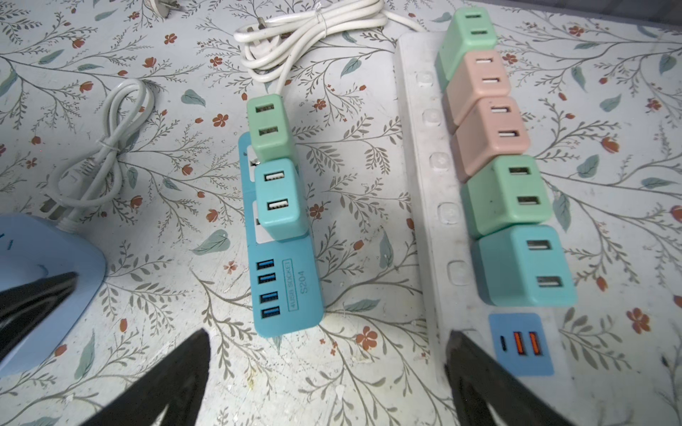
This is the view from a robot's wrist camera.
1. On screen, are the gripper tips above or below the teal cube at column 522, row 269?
below
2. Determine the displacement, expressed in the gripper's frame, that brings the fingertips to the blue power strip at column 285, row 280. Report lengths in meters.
left 0.030 meters, then down 0.035 meters, then forward 0.072 meters
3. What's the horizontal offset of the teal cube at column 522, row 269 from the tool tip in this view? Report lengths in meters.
right 0.105 meters
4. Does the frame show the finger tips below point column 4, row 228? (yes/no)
yes
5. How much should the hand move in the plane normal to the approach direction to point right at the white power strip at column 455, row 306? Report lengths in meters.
right 0.089 meters, then down 0.043 meters
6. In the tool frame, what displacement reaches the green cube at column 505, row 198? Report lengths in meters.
right 0.106 meters, then up 0.029 meters, then forward 0.064 meters
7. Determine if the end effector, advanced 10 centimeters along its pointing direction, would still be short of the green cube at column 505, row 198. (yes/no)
no
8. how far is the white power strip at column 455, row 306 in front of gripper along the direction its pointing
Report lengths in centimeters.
5.5 centimeters
